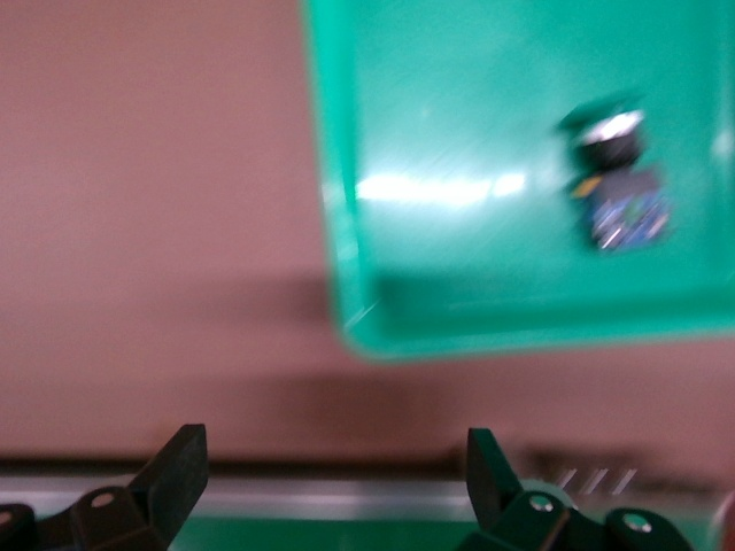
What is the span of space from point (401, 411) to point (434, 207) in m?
0.127

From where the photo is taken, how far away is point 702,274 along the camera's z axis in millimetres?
257

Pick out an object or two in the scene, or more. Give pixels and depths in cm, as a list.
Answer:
- dropped button (616, 191): 23.1 cm

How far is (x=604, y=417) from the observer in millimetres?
268

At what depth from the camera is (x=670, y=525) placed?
0.315 feet

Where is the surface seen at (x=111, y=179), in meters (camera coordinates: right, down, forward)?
(-0.162, -0.061, 0.277)

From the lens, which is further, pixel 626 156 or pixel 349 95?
pixel 349 95

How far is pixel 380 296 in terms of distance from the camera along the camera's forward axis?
27.0cm

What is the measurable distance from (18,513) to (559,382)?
258 mm

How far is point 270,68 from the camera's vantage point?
264 mm

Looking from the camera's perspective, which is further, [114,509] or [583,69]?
[583,69]

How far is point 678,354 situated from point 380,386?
179 millimetres

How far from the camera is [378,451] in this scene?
0.280m

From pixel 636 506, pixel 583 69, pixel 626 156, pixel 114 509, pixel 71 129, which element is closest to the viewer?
pixel 114 509

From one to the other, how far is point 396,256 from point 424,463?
131 millimetres

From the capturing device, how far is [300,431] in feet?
0.927

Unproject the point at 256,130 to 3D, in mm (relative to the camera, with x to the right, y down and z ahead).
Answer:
(-69, -89, 268)

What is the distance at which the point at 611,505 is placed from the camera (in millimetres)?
208
